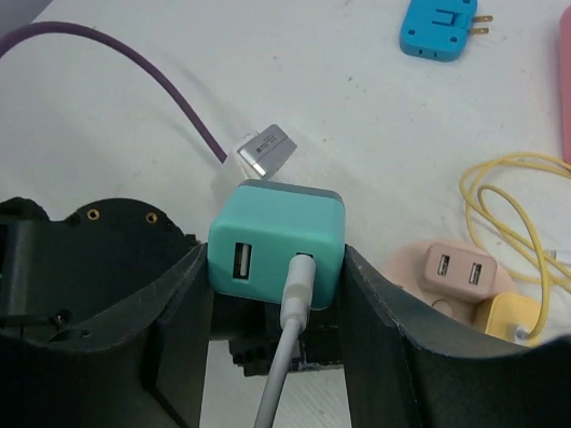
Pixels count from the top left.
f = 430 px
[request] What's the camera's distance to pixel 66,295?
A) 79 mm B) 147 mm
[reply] B
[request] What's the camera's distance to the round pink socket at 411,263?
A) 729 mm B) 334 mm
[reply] B
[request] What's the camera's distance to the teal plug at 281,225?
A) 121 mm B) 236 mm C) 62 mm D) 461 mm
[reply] A
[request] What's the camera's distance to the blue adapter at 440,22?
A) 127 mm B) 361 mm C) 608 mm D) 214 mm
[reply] B
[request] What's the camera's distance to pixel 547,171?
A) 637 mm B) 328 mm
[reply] B
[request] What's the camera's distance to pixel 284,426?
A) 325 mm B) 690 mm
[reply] A
